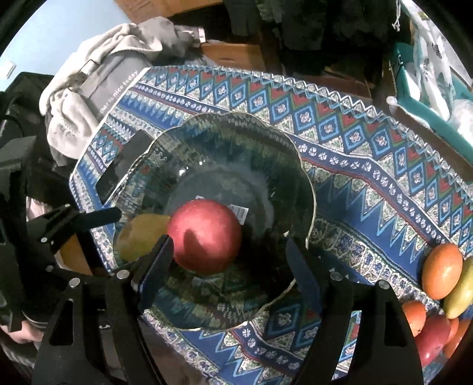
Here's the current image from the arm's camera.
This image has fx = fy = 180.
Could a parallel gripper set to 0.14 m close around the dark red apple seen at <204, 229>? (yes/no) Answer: Yes.
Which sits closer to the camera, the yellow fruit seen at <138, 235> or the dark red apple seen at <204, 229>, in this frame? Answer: The dark red apple.
